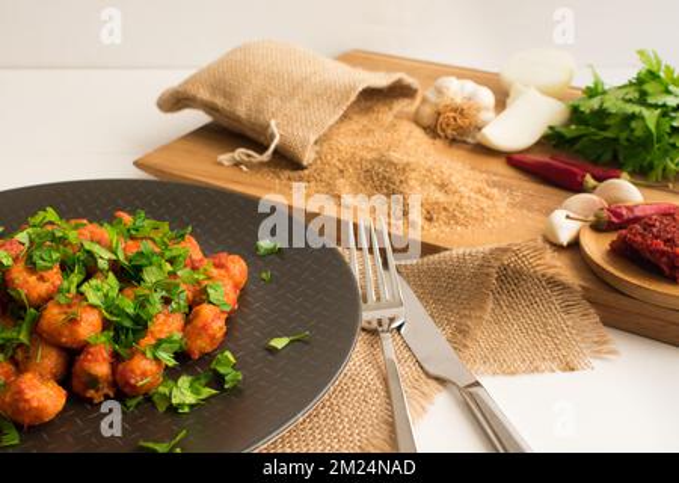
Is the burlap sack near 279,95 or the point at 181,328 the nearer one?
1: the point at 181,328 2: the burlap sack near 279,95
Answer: 1: the point at 181,328
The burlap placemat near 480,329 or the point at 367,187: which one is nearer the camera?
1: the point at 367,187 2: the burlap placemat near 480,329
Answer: 2: the burlap placemat near 480,329
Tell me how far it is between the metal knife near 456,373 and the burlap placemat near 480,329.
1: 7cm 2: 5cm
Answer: 2: 5cm
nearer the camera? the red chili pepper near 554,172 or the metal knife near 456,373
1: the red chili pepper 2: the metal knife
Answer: 2: the metal knife
